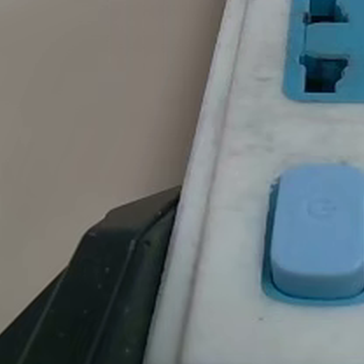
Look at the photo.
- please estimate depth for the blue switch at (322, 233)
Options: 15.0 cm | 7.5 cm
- 7.5 cm
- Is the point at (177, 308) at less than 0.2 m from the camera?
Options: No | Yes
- Yes
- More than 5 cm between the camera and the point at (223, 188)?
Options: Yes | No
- Yes
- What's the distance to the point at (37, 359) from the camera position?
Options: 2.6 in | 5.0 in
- 2.6 in
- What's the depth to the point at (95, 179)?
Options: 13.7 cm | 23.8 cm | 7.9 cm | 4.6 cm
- 13.7 cm
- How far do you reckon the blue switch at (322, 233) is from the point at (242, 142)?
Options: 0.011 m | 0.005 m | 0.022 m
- 0.022 m
